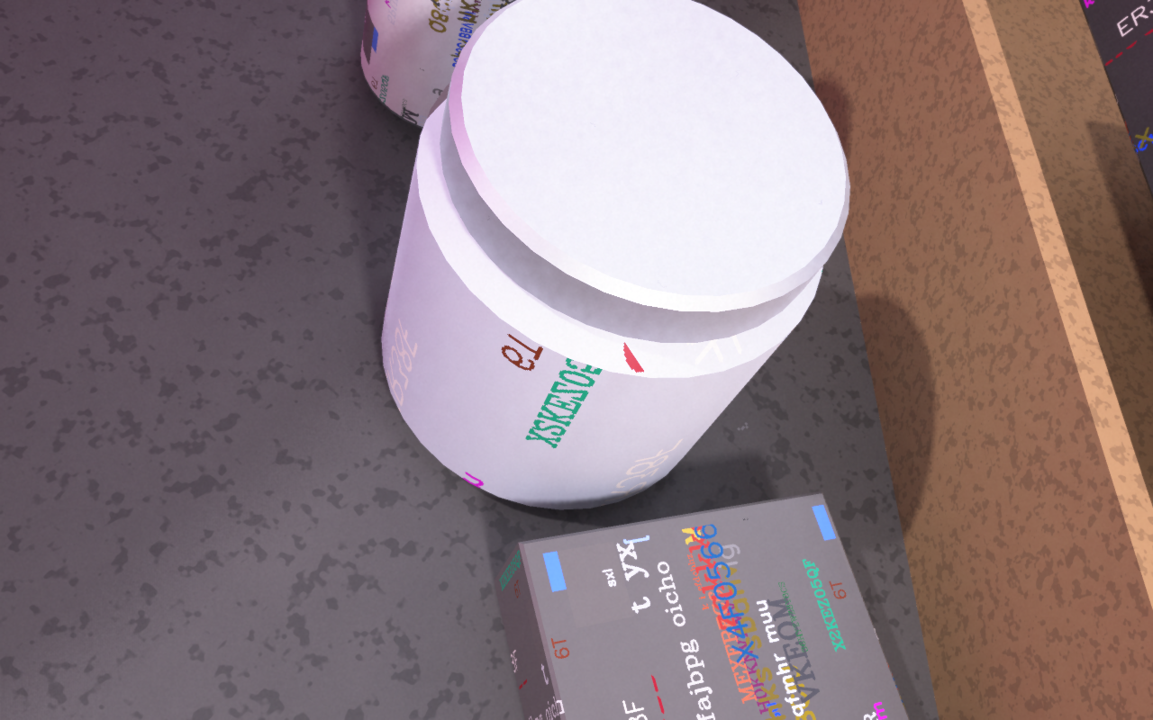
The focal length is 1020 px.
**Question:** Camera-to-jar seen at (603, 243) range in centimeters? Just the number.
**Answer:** 17.7

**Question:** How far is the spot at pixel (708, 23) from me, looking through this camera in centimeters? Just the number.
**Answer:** 21.4

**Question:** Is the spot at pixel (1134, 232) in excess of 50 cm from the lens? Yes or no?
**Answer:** No.

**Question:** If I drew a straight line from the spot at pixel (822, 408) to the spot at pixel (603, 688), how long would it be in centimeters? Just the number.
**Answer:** 11.9

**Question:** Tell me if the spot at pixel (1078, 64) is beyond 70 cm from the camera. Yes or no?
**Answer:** No.

